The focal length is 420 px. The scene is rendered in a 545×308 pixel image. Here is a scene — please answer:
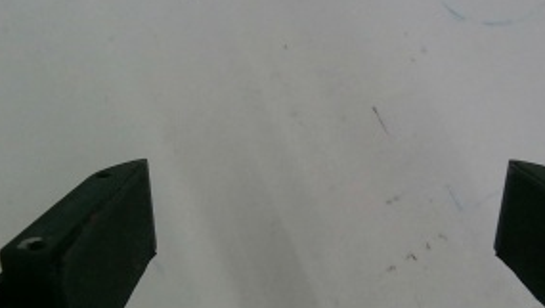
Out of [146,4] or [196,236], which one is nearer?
[196,236]

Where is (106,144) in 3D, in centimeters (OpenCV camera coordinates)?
(-7.6, -0.4, 19.4)

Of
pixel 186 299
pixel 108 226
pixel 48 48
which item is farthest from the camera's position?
pixel 48 48

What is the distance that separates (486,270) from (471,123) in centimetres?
7.1

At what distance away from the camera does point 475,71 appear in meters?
0.209

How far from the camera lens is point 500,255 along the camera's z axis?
0.096 m

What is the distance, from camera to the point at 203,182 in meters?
0.192

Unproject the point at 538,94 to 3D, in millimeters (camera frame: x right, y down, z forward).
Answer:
(136, -30, 208)

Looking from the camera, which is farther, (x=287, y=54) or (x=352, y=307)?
(x=287, y=54)

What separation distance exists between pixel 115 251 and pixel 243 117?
0.407 ft

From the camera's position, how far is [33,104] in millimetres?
196

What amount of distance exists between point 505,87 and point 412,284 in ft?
0.364

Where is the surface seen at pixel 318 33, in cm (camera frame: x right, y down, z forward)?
(2.3, -6.1, 20.9)

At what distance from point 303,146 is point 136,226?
0.381 feet

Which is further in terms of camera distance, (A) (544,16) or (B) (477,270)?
(A) (544,16)

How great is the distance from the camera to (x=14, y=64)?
0.654ft

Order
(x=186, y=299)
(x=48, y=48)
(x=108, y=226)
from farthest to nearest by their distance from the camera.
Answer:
1. (x=48, y=48)
2. (x=186, y=299)
3. (x=108, y=226)

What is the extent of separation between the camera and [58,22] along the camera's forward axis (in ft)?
0.671

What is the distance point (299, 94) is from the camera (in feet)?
0.664

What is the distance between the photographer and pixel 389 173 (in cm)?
19.6

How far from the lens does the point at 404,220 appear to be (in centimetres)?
19.2

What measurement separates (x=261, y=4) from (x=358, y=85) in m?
0.064

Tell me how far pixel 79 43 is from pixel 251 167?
0.103m
